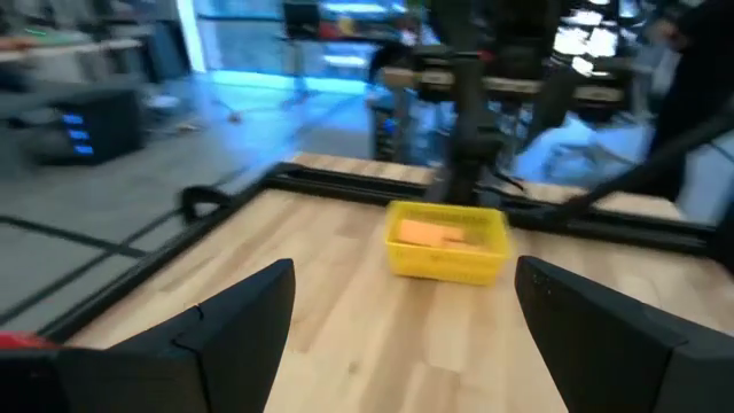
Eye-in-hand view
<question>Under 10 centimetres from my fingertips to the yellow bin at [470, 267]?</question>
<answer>no</answer>
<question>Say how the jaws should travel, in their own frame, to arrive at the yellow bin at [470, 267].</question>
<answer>right by 11.1 centimetres; down by 16.5 centimetres; forward by 30.6 centimetres</answer>
